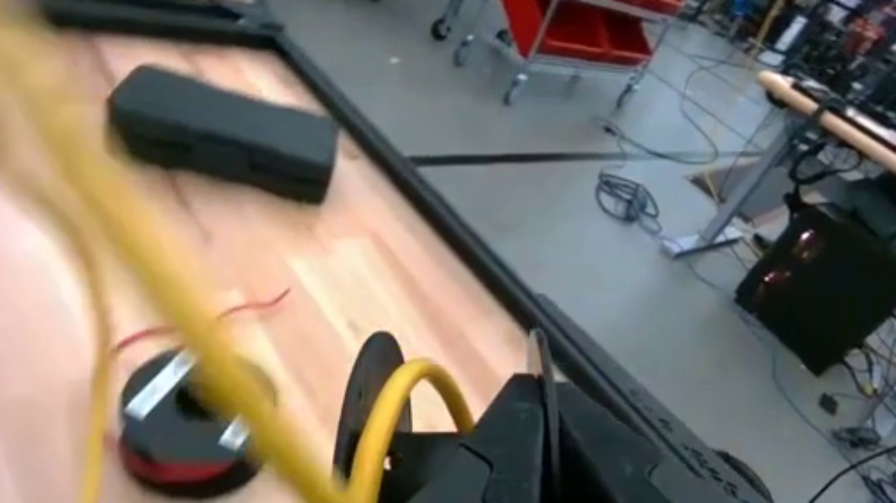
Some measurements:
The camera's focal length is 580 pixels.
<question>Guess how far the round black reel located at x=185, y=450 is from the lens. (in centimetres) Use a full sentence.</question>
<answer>The distance between the lens and the round black reel located at x=185, y=450 is 24.8 cm.</answer>
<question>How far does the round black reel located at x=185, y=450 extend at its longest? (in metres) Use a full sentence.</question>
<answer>The real-world length of the round black reel located at x=185, y=450 comes to approximately 0.068 m.</answer>
